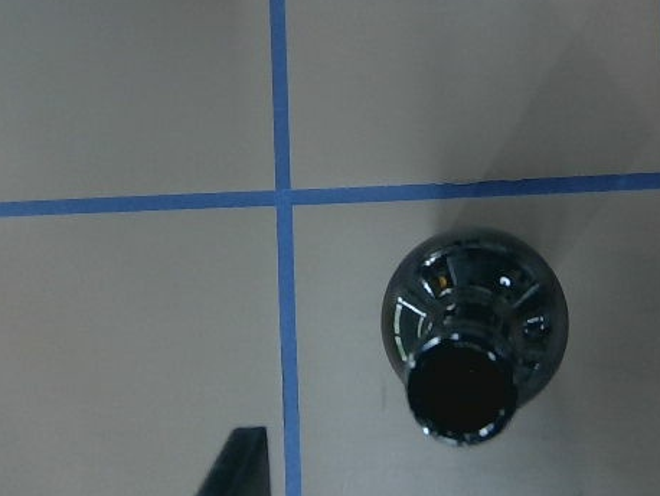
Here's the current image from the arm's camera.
Input: camera to the bottle distance pls
Measure in centimeters. Return JSON.
Output: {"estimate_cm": 16}
